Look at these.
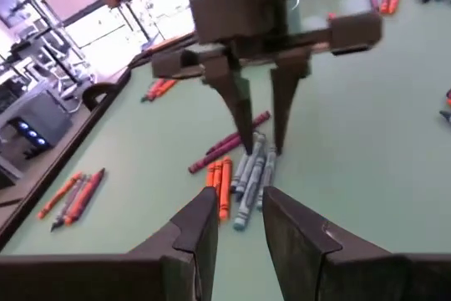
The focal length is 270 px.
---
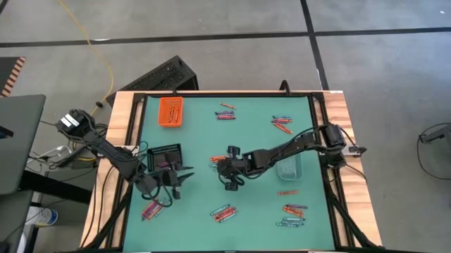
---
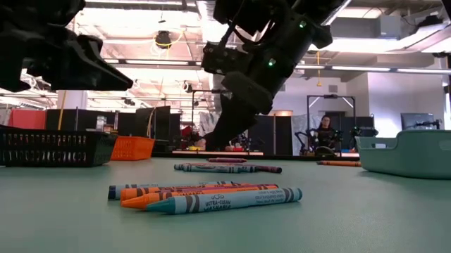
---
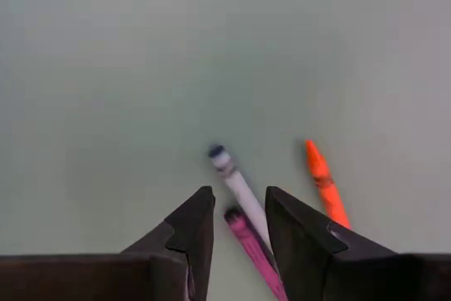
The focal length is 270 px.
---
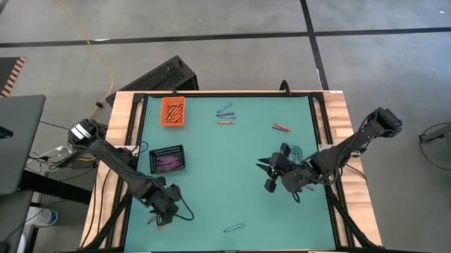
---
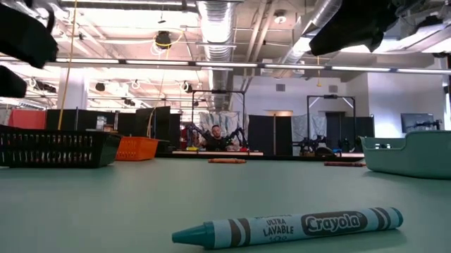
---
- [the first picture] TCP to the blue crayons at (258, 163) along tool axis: 17cm
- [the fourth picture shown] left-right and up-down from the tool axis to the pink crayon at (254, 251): 1cm right and 3cm down
